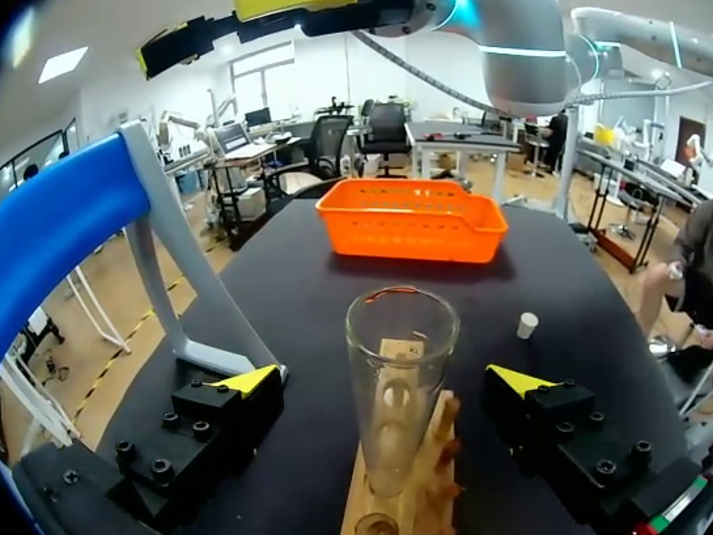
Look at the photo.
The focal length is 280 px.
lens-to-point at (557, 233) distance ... 47 centimetres.
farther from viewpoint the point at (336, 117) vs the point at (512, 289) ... The point at (336, 117).
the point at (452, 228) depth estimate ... 38 centimetres.
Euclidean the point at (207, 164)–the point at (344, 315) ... 188 centimetres.
